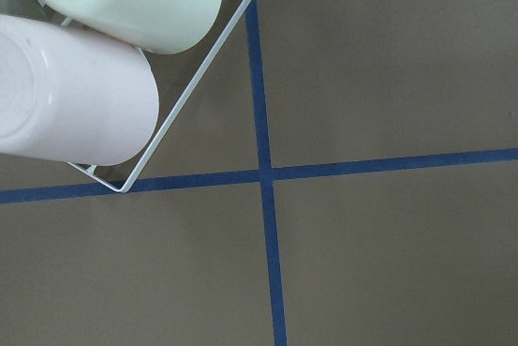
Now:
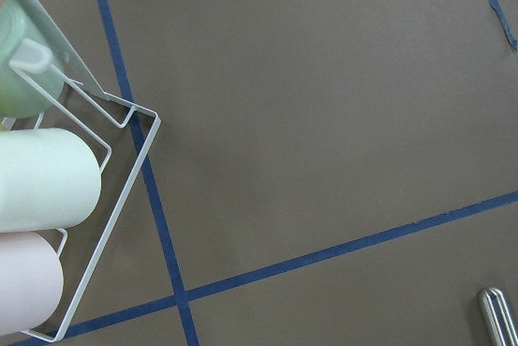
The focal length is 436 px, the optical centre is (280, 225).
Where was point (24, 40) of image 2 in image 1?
out of view
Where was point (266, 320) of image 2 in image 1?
[355, 219]
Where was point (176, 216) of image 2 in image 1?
[277, 78]
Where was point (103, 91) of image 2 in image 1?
out of view
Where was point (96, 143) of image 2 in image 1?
out of view
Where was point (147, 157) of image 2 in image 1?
out of view
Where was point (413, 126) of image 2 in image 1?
out of view
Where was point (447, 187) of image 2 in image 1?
out of view
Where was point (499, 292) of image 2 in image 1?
out of view
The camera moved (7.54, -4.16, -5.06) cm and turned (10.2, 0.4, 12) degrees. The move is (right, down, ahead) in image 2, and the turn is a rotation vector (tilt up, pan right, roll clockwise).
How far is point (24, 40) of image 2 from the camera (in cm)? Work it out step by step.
Match in image 1: out of view, so can't triangulate
Depth by eye ≈ 28.9 cm
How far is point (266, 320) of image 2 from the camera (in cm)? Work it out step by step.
Match in image 1: (355, 219)
Lens distortion: small
Corrected for the turn = (355, 219) rotated by (-10.2, -0.4, -12) degrees = (358, 281)
Disparity in x = 358 - 266 = 92 px
Pixels from centre = 358 - 280 = 78 px
Depth = (focal length · move right - pixels from centre · move ahead) / disparity = (436 · 7.54 - 78 · (-5.06)) / 92 = (3287.44 - (-394.68)) / 92 = 3682.12 / 92 = 40.0 cm
